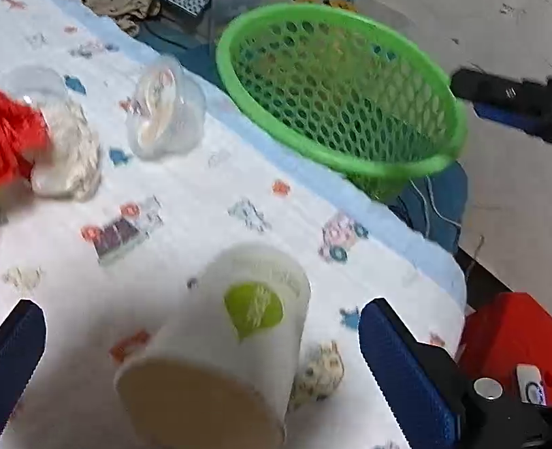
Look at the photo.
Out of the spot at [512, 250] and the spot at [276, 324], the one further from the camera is the spot at [512, 250].
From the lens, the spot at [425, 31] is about 92 cm away.
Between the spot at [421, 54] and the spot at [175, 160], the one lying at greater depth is the spot at [421, 54].
